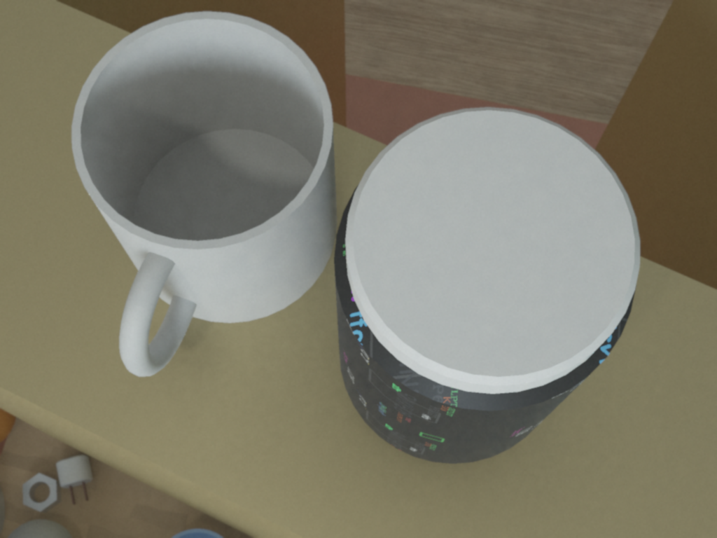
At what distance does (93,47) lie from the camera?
0.470 m

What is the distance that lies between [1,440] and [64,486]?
74 millimetres

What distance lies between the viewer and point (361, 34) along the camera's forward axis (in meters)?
2.135

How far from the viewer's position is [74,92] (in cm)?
46.3

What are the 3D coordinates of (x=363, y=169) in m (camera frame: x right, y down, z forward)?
(0.002, -0.043, 0.452)

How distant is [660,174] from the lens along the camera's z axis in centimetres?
68.4

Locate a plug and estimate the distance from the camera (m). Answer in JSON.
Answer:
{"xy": [74, 473], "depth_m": 1.006}

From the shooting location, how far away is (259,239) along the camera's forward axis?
0.348m

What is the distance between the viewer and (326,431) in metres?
0.417

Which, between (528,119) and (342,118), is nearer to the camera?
(528,119)

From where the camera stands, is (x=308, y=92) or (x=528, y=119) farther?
(x=308, y=92)

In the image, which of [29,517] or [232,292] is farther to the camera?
[29,517]

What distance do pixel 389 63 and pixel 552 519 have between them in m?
1.783

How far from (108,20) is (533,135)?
431 mm

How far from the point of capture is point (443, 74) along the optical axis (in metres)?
2.108

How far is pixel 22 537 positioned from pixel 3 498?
80 millimetres

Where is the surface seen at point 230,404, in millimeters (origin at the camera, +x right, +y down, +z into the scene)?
(-52, 54, 421)

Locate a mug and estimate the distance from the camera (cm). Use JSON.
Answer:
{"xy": [206, 171], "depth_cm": 44.7}

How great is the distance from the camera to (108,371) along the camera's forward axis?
424 mm
